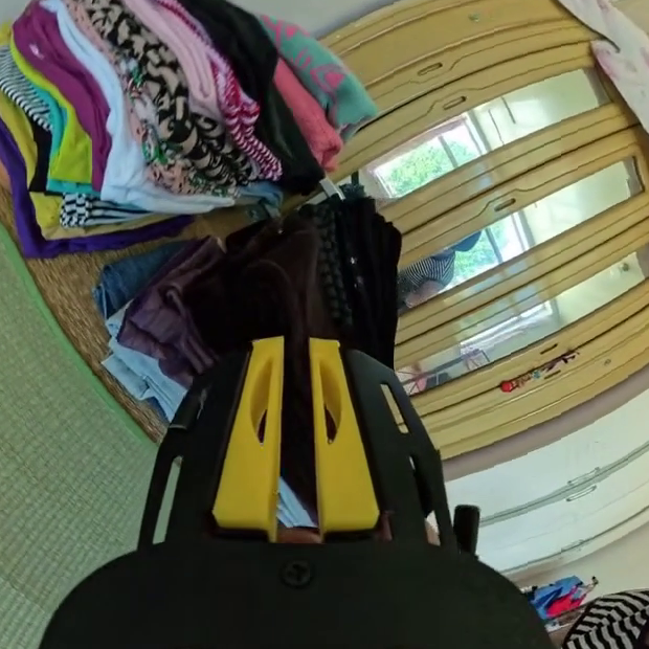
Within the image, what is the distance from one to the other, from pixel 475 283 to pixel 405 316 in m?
0.325

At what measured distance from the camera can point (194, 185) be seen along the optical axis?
35.2 centimetres

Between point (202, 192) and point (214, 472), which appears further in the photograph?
point (202, 192)

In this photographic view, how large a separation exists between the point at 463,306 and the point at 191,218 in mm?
1067

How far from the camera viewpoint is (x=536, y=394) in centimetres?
128.0

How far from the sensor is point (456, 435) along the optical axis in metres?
1.443

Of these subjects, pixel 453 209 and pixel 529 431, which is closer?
pixel 453 209

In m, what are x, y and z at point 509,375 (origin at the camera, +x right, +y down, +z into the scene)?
(0.888, 0.221, 1.256)

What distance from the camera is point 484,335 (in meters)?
1.218

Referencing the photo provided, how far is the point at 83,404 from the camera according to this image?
253 mm

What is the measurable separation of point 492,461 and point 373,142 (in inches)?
64.27

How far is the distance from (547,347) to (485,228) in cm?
63.9

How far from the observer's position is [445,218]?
3.399ft

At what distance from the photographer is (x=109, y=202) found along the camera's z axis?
285 mm

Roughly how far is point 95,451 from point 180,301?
0.195 m

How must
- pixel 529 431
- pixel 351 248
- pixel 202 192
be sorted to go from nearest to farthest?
pixel 202 192, pixel 351 248, pixel 529 431

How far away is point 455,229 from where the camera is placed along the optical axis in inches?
41.38

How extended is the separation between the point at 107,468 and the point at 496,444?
1.809 metres

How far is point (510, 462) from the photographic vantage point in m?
1.337

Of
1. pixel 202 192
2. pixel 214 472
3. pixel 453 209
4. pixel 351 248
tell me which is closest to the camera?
pixel 214 472

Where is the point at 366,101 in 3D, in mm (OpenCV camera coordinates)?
(104, -497, 556)

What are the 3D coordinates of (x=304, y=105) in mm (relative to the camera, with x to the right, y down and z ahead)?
(-33, -470, 540)
